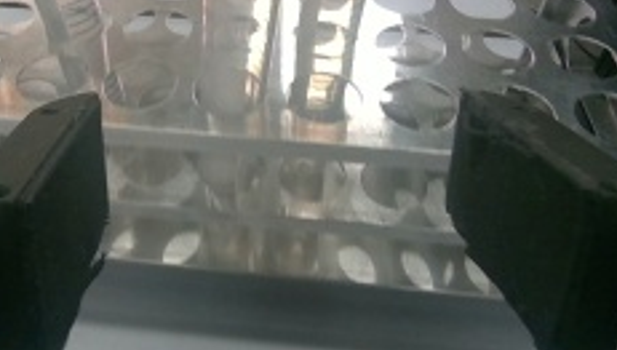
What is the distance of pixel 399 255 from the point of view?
6.82 inches

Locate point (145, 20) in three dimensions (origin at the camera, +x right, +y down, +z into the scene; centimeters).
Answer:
(-4.7, -4.5, 16.1)

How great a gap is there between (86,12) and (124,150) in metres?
0.039

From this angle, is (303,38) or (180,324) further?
(180,324)

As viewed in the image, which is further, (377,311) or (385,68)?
(377,311)

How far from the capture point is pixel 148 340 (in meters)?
0.174

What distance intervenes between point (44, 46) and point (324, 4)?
76 mm

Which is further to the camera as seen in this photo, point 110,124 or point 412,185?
point 412,185

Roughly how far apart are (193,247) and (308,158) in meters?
0.056

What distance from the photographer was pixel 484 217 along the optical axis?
9.6 cm

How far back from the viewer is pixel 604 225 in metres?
0.074

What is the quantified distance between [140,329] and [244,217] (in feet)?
0.174

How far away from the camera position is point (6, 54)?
0.479ft

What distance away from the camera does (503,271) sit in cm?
9.3

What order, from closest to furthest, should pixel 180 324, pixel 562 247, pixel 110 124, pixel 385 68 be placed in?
pixel 562 247
pixel 110 124
pixel 385 68
pixel 180 324

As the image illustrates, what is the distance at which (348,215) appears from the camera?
0.160 metres

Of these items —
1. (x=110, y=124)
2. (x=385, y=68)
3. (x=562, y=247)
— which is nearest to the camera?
(x=562, y=247)

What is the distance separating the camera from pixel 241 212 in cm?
15.7

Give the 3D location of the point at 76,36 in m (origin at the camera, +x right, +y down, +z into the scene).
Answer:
(-0.064, -0.038, 0.151)

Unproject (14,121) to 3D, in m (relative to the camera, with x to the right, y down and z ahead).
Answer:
(-0.071, -0.013, 0.133)

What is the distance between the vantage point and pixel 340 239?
0.564ft

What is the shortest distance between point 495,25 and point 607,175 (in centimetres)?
10.6

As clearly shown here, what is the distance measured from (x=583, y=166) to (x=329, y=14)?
78 mm
